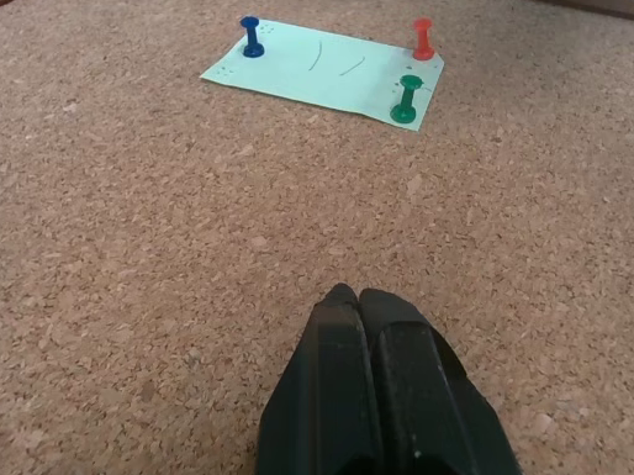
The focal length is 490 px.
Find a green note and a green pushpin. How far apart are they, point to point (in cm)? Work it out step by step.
Green note: at (344, 73), depth ≈ 17.1 cm
Green pushpin: at (405, 112), depth ≈ 15.2 cm
Offset in the image plane ≈ 2.7 cm
Depth offset = 17.1 − 15.2 = 1.9 cm
Distance = √(offset in the image plane² + depth offset²) = √(2.7² + 1.9²) = 3.3 cm
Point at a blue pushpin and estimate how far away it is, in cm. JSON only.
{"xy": [253, 48], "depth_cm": 17.6}
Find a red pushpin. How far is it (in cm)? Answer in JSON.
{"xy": [423, 52], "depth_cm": 17.8}
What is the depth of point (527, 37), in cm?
19.2
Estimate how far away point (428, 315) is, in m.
0.108
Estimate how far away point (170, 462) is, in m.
0.087
